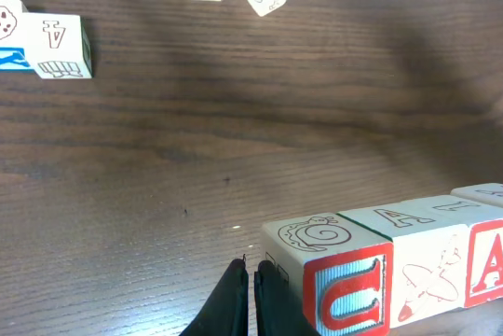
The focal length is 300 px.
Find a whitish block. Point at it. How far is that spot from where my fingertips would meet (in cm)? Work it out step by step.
Where the fingertips would meet: pixel (249, 275), depth ≈ 9.5 cm
Whitish block: pixel (429, 238), depth ≈ 8.8 cm
Forward = object depth - fingertip depth = 8.8 - 9.5 = -0.7 cm
Right of the fingertips ≈ 5.3 cm
Down from the fingertips ≈ -1.3 cm
Distance = sqrt(forward^2 + right^2 + down^2) = sqrt((-0.7)^2 + 5.3^2 + (-1.3)^2) = 5.5 cm
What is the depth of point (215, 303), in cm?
6.6
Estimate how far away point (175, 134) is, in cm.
21.9
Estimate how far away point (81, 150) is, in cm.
19.9
